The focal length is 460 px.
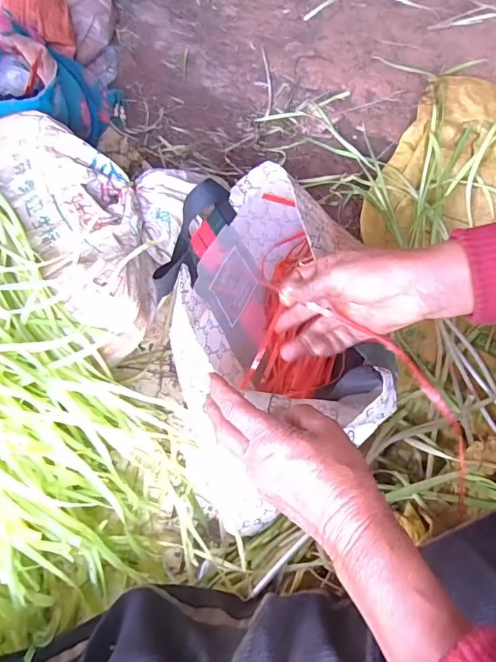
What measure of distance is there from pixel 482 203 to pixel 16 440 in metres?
0.66

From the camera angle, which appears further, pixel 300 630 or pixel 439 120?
pixel 439 120

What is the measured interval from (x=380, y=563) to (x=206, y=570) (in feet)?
0.89

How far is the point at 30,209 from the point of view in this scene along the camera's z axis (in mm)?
527

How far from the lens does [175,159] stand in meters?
0.77

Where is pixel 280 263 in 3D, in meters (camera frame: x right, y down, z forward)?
(0.042, -0.087, 0.574)

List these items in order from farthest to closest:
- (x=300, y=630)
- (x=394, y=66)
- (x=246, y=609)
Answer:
(x=394, y=66)
(x=246, y=609)
(x=300, y=630)

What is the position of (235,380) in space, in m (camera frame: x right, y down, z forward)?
(-0.014, 0.052, 0.514)

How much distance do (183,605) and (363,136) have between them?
26.85 inches

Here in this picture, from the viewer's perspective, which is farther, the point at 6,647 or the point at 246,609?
the point at 6,647

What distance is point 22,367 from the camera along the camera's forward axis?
0.42 meters

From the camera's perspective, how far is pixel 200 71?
838mm

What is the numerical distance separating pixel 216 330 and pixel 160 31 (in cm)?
72.4

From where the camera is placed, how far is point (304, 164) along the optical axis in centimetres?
74.8

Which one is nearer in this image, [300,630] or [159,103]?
[300,630]

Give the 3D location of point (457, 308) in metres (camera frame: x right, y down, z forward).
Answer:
(0.150, -0.018, 0.329)

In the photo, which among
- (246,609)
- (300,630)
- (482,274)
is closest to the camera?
(482,274)

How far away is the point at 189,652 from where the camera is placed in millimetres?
369

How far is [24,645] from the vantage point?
463 millimetres

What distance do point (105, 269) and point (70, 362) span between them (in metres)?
0.10

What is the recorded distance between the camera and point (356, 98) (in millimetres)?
741

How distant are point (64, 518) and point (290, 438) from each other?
26.6cm

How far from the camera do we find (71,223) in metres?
0.51
